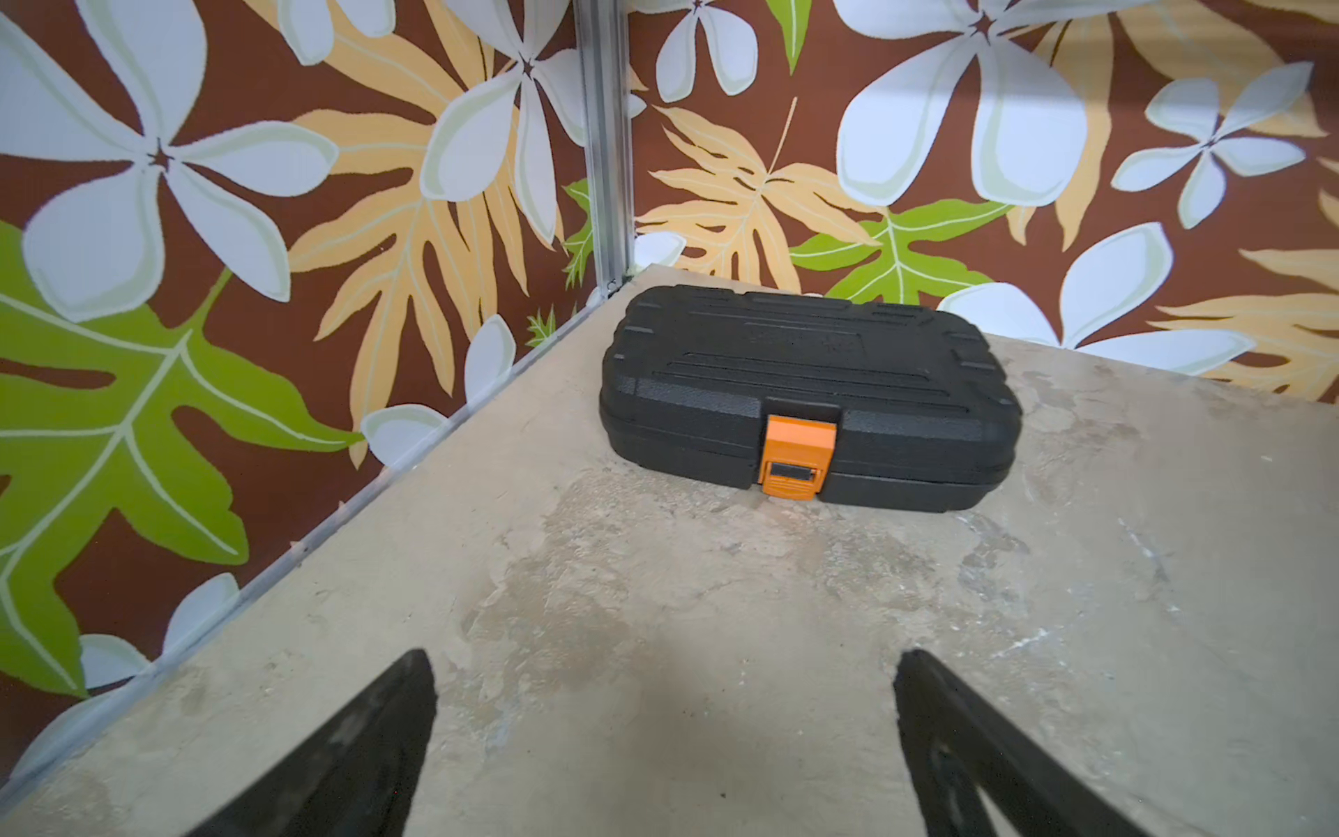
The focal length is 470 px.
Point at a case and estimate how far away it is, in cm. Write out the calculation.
Position in the image: (803, 363)
Endpoints: (602, 378), (1022, 419)
Size in pixels = sqrt((1022 - 602)^2 + (419 - 378)^2) = 422 px
Real size: about 23.1 cm
Depth = focal length * real size / size in pixels = 470 * 23.1 / 422 = 25.7 cm
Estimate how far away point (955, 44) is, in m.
0.359
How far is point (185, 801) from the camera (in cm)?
18.1
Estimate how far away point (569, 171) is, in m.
0.478
